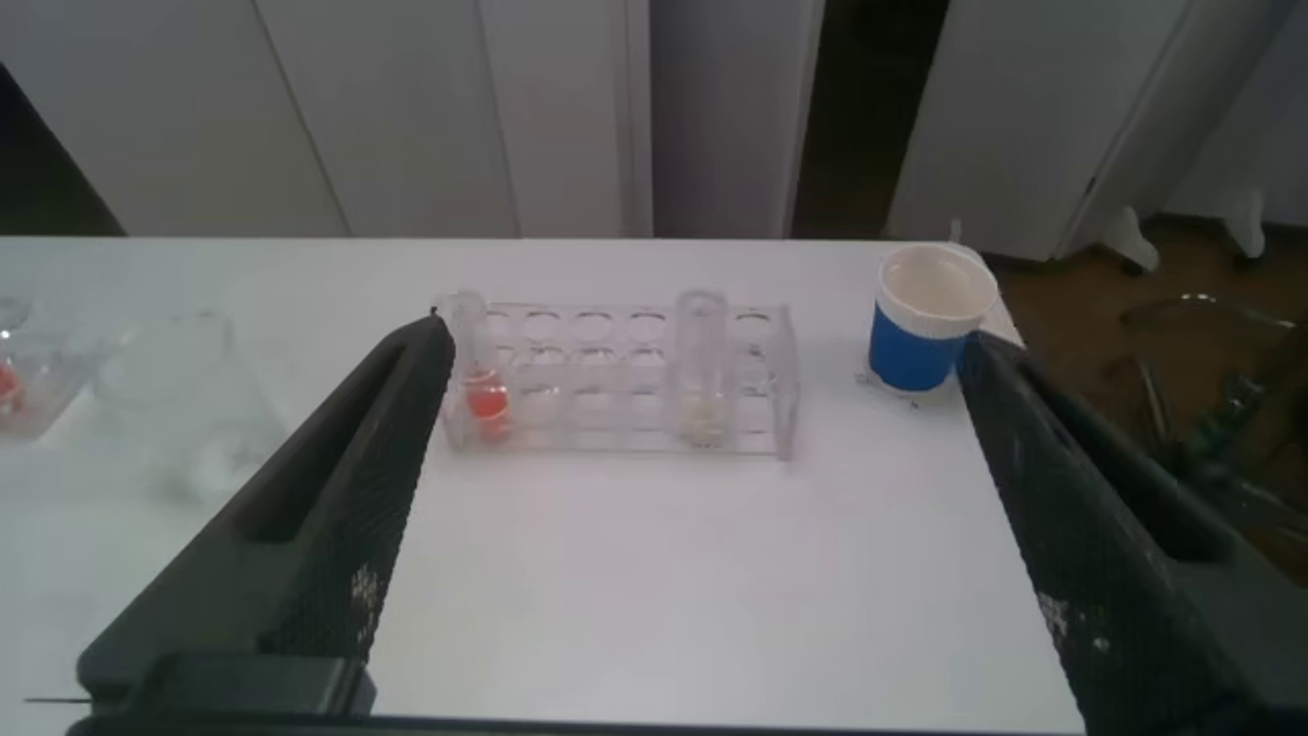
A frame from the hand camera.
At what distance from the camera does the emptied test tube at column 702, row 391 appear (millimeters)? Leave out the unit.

430

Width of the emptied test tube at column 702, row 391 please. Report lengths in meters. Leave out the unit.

0.035

